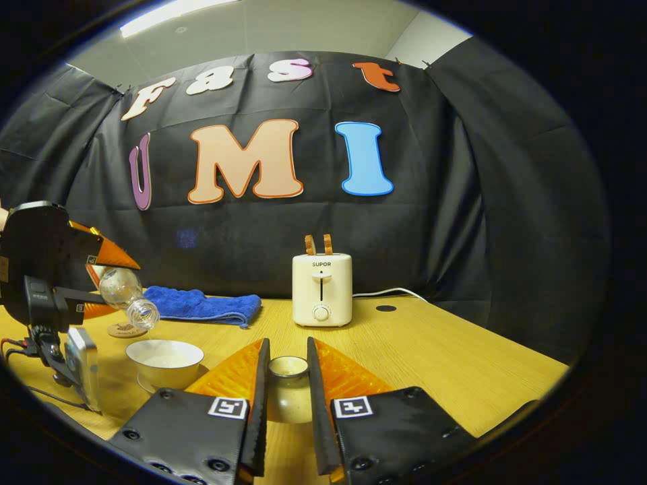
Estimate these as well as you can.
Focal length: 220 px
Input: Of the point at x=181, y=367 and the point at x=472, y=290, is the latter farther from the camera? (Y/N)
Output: Y
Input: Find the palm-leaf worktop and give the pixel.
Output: I can't tell, because I don't see any palm-leaf worktop.
